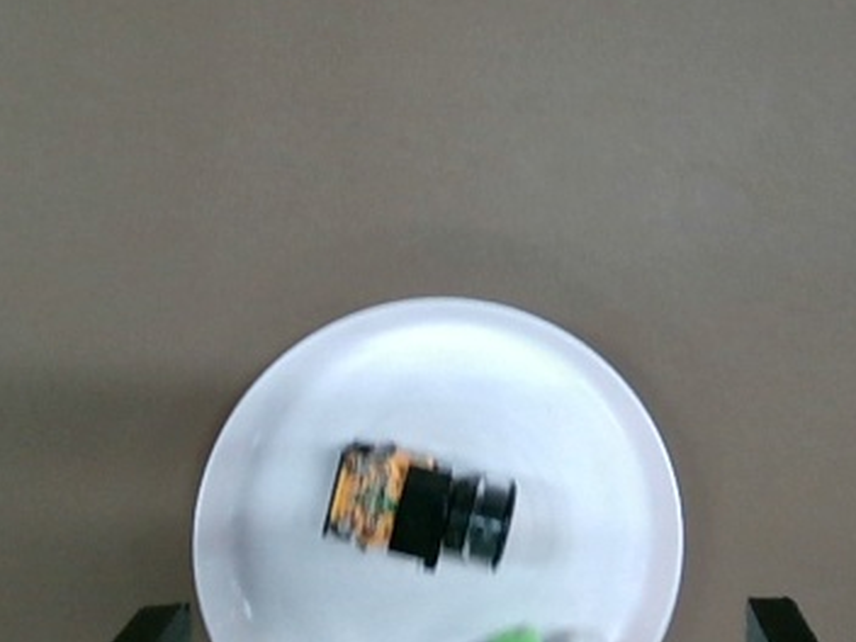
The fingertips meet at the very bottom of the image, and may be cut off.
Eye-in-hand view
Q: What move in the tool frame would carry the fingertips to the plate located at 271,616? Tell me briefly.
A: You'd move 8.8 cm left, 9.4 cm down and 18.9 cm forward.
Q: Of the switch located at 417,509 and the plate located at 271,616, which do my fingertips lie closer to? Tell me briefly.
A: It's the switch that's closer.
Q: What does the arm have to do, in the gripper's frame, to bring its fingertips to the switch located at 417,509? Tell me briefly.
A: Shift 2.8 cm left, 4.4 cm down and 17.0 cm forward.
